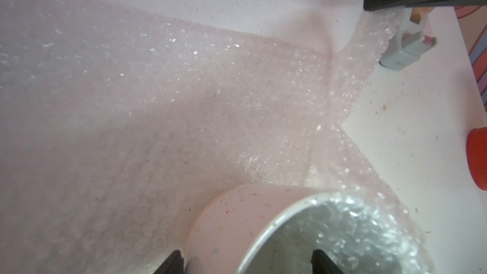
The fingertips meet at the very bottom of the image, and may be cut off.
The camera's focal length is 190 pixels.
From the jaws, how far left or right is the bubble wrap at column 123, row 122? Should be 81 mm left.
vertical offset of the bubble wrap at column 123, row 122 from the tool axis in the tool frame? Move the gripper 51 mm up.
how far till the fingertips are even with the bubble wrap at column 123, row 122 57 mm from the fingertips.
